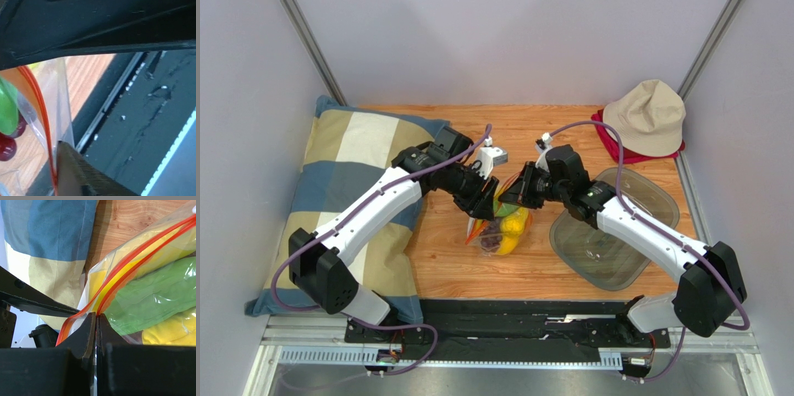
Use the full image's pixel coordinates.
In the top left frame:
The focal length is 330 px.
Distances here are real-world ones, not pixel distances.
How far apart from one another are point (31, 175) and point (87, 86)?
4.80 inches

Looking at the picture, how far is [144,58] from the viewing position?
0.43 meters

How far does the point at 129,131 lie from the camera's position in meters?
0.44

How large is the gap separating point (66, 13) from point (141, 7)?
0.02 meters

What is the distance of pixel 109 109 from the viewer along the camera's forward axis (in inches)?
16.45

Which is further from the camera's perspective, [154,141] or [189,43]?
[154,141]

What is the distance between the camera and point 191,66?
472 mm

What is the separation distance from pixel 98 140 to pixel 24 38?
1.031ft

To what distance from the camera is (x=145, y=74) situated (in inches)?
17.08

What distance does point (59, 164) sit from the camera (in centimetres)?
12.4

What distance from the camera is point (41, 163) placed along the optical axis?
0.38m

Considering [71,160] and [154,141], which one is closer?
[71,160]

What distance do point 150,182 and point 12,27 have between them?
16.08 inches

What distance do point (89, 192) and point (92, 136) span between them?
0.32 metres

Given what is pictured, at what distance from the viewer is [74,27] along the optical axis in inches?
4.32

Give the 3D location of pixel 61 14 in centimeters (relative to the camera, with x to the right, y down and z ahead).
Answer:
(-1.2, -2.6, 10.4)

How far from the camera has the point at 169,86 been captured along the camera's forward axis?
45.9 centimetres

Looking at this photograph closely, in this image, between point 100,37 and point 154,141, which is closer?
point 100,37

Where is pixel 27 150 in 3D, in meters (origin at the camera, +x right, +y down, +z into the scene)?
(-0.079, 0.059, 0.359)

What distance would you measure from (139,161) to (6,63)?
363 millimetres

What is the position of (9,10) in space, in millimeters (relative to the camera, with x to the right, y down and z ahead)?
(-28, -28, 101)
